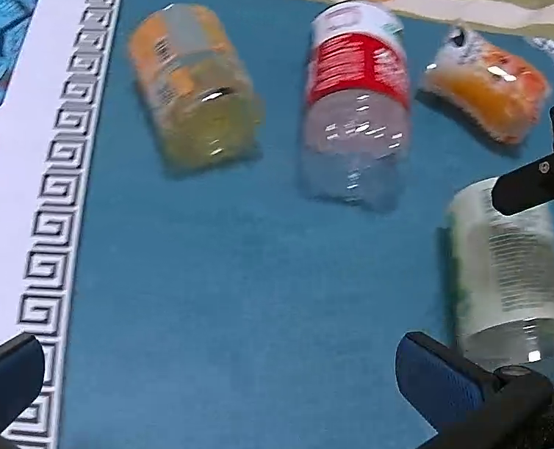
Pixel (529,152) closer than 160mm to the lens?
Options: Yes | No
No
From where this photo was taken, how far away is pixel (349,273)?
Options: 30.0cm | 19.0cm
30.0cm
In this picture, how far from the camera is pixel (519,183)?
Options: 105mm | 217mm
217mm
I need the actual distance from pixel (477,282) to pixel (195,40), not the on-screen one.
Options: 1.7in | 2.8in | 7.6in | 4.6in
7.6in
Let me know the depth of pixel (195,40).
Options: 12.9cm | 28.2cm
28.2cm
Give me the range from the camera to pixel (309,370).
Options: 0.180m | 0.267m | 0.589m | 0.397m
0.267m
